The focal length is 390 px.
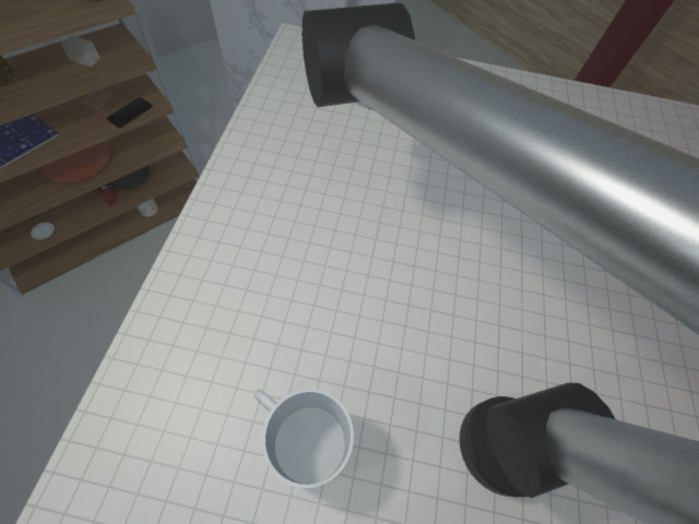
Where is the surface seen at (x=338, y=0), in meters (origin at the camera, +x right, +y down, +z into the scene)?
(-0.035, -0.793, 1.195)

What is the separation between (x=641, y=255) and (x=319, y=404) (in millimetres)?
387

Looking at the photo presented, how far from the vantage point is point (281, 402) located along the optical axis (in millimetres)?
409

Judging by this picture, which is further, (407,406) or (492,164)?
(407,406)

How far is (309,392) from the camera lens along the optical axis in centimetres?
41.9

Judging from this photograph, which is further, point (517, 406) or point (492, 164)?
point (517, 406)

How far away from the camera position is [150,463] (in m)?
0.467

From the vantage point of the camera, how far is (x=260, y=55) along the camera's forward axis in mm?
1409

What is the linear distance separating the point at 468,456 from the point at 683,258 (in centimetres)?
38.8

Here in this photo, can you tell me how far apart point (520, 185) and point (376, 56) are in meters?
0.176

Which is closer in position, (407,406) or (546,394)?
(546,394)

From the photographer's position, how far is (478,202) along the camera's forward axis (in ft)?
2.279

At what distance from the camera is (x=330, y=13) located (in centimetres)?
35.5

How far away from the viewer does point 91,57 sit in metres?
1.190

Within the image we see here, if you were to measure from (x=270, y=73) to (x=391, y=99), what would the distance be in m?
0.613

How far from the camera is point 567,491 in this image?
0.483m

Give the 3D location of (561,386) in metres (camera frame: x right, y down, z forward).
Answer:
(0.220, 0.130, 0.409)
